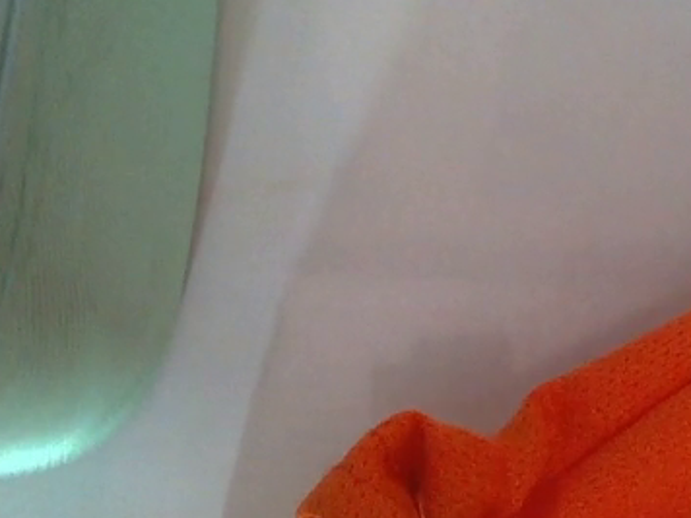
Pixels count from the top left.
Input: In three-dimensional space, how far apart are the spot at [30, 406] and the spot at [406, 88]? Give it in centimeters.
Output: 9.8 centimeters
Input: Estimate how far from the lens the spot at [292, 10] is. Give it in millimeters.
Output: 173 millimeters
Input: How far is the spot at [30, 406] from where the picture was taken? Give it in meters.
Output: 0.118 meters
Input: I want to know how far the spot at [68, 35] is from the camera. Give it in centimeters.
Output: 11.1 centimeters
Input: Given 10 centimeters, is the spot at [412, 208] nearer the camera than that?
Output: No
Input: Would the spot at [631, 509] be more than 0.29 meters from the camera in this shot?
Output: No
